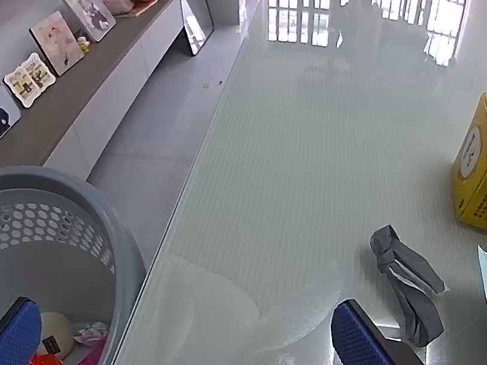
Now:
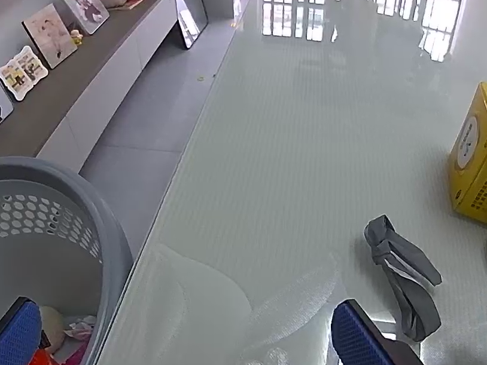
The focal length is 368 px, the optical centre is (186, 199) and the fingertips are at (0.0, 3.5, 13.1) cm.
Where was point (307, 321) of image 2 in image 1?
[313, 327]
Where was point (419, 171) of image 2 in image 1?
[423, 179]
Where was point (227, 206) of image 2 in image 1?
[236, 217]
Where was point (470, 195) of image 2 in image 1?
[473, 204]
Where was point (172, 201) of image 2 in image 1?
[183, 211]
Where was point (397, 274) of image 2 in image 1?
[402, 282]
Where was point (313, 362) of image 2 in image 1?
out of view
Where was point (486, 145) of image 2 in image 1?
out of view
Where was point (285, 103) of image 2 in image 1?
[290, 111]
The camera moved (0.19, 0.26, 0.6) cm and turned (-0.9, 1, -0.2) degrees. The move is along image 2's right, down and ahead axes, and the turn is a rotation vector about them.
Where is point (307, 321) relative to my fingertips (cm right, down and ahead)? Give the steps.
In image 1: (313, 327)
Lens distortion: too large to triangulate
Depth ≈ 16.0 cm
Right of the camera ≈ 5.7 cm
Down from the camera ≈ 5.7 cm
Offset = (right, down, depth) - fingertips = (5.7, 5.7, 16.0) - (0.0, 3.5, 13.1) = (5.7, 2.2, 2.9) cm
Between the fingers? no
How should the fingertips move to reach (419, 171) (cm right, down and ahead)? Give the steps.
In image 1: (423, 179)
Lens distortion: too large to triangulate
Depth ≈ 21.4 cm
Right of the camera ≈ 15.9 cm
Down from the camera ≈ -1.9 cm
Offset = (right, down, depth) - fingertips = (15.9, -1.9, 21.4) - (0.0, 3.5, 13.1) = (15.9, -5.4, 8.3) cm
Between the fingers? no
